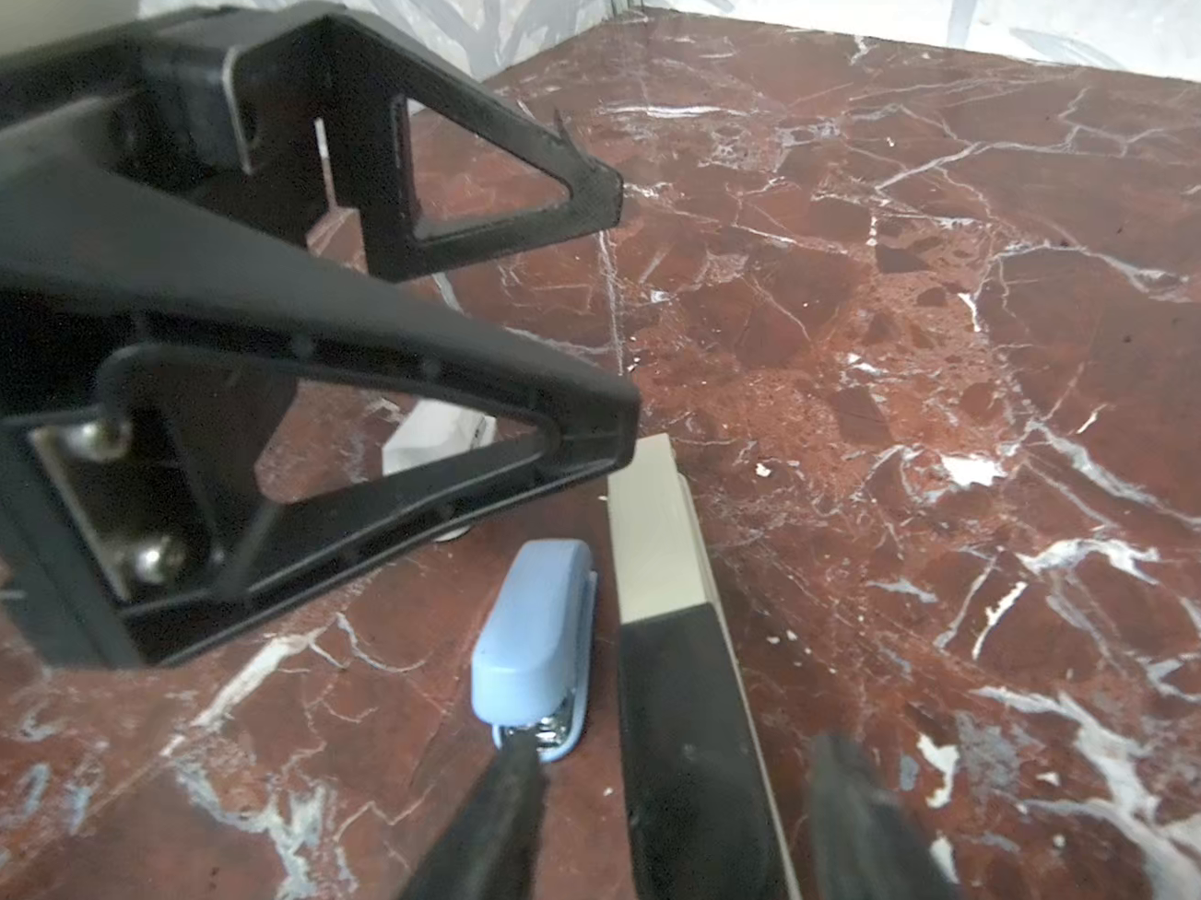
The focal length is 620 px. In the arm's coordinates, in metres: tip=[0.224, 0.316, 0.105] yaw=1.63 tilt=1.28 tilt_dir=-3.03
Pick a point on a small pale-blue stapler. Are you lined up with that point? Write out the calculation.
Small pale-blue stapler: at (535, 658)
Spot straight below the gripper: (690, 826)
Offset right in the image ≈ -0.043 m
Offset up in the image ≈ 0.044 m
Image right, in the arm's axes = (cos(yaw), sin(yaw)) = (cos(1.63), sin(1.63)) = (-0.059, 0.998)
Image up, in the arm's axes = (-sin(yaw), cos(yaw)) = (-0.998, -0.059)
Move = offset right * image right + offset up * image up = -0.043 * (-0.059, 0.998) + 0.044 * (-0.998, -0.059) = (-0.041, -0.046) m
Goal = tip + move = (0.224, 0.316) + (-0.041, -0.046) = (0.183, 0.270) m
Distance to move = sqrt((-0.041)^2 + (-0.046)^2) = 0.062 m
Lined up (within 0.02 m)? 0.062 >= 0.02, so no
